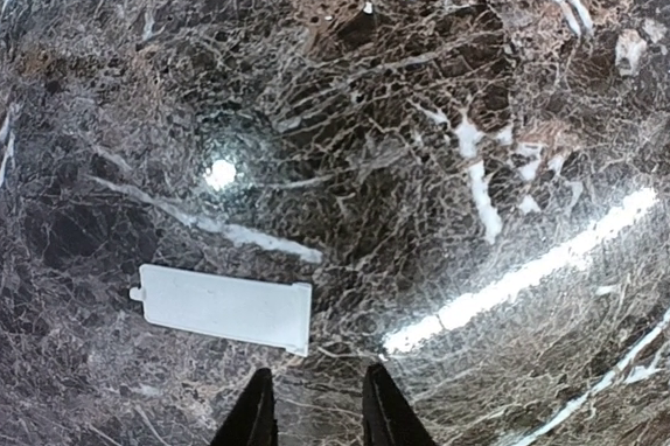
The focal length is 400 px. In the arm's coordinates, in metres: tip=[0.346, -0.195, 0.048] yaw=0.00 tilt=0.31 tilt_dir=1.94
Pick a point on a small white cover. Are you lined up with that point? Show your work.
Small white cover: at (257, 312)
Where the gripper would land: (331, 322)
Error right in the image ≈ -0.024 m
Error up in the image ≈ 0.003 m
Image right, in the arm's axes = (cos(yaw), sin(yaw)) = (cos(0.00), sin(0.00)) = (1.000, 0.000)
Image up, in the arm's axes = (-sin(yaw), cos(yaw)) = (0.000, 1.000)
Move = error right · image right + error up · image up = -0.024 · (1.000, 0.000) + 0.003 · (0.000, 1.000) = (-0.024, 0.003) m
Goal = tip + move = (0.346, -0.195) + (-0.024, 0.003) = (0.322, -0.192) m
Length of the move = √((-0.024)² + 0.003²) = 0.024 m
Lined up (within 0.02 m)? 0.024 ≥ 0.02, so no
